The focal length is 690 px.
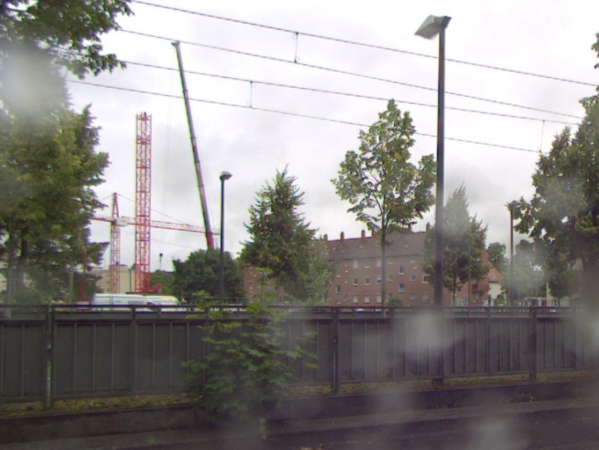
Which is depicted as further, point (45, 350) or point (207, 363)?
point (207, 363)

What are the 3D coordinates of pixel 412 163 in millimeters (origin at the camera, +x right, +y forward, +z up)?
(3530, 21518, 1866)

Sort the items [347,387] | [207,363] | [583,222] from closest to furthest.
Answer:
[207,363]
[347,387]
[583,222]

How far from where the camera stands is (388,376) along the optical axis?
7.96 m

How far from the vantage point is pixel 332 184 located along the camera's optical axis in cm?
2150

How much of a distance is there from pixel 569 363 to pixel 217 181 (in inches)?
517

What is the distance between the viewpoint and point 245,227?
32.6m

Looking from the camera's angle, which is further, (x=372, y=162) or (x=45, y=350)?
(x=372, y=162)

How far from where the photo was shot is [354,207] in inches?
843

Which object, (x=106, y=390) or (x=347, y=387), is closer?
(x=106, y=390)

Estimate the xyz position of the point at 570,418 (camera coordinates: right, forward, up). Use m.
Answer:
(3.34, 7.96, -2.29)

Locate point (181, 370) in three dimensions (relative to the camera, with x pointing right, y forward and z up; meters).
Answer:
(-1.16, 7.21, -1.42)

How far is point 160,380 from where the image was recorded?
23.5 ft

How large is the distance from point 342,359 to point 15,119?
551 inches

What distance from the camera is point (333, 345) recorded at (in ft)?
25.5

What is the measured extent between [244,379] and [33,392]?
6.17 feet

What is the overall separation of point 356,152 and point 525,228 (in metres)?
21.9

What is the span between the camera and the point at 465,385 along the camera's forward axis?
8.25 m

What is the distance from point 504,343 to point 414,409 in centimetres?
164

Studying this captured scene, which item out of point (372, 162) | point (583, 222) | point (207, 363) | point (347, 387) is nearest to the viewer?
point (207, 363)

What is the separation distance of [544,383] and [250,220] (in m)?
24.6

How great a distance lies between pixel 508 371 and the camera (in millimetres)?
8619

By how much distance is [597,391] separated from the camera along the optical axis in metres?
8.87
